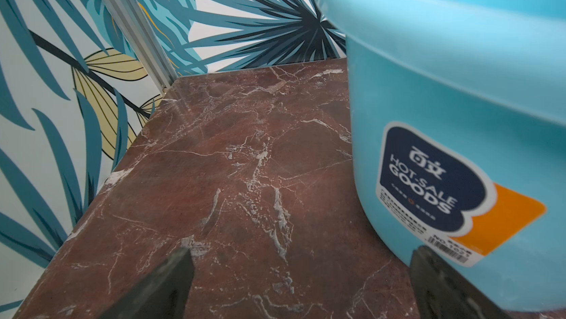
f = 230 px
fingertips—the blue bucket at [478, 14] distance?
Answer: Approximately 9.6 cm.
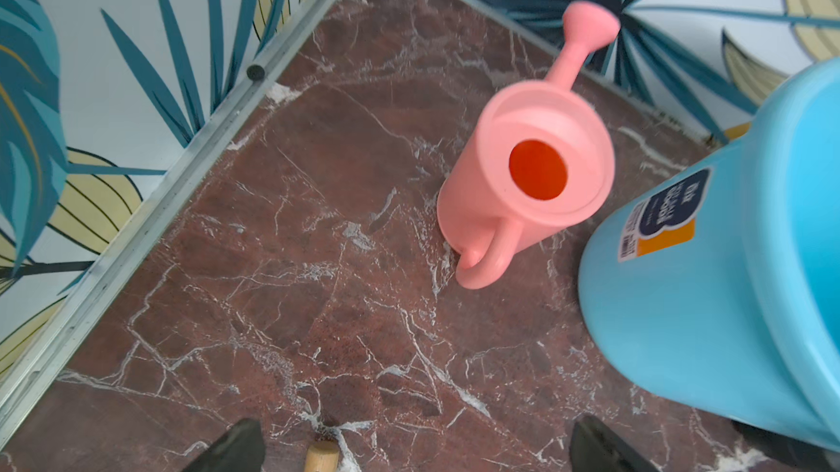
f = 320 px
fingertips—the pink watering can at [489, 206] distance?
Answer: Approximately 14.3 cm.
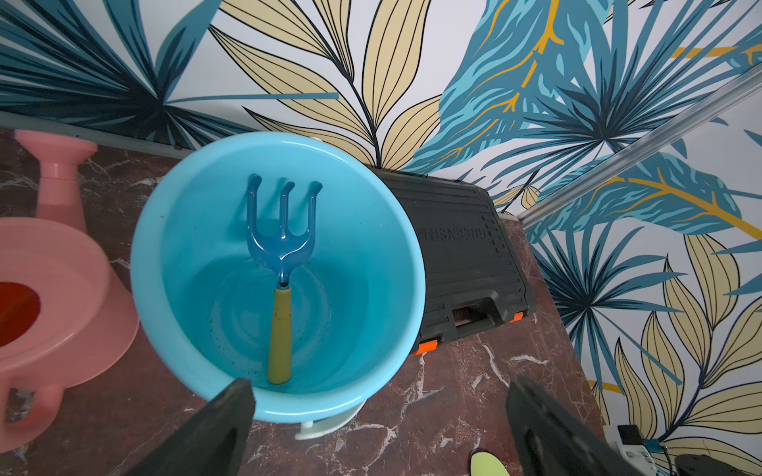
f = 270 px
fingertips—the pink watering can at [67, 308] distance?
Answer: Approximately 21.8 cm.
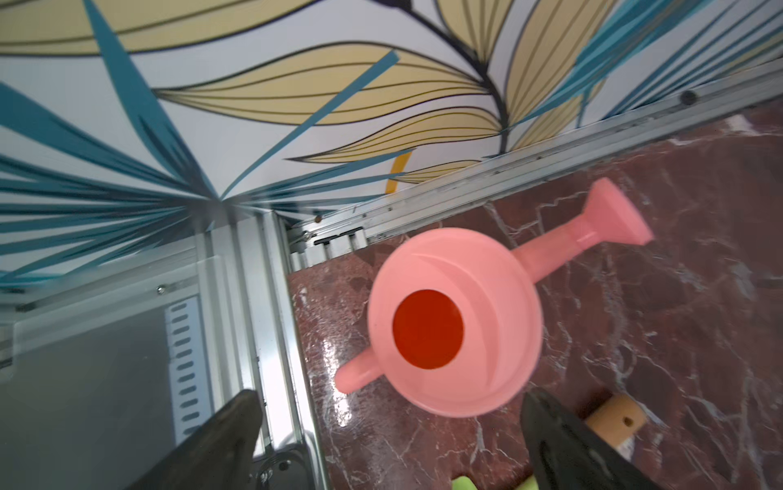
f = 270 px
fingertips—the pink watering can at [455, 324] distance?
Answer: Approximately 7.0 cm.
